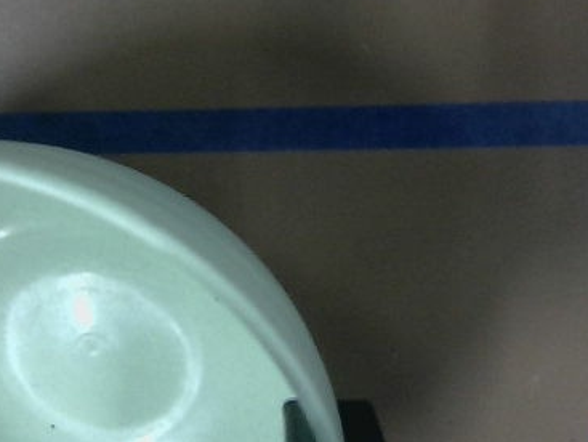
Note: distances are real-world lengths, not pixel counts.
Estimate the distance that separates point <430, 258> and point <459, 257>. approx. 0.6 centimeters
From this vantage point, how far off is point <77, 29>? approx. 15.5 centimeters
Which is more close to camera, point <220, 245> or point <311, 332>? point <220, 245>
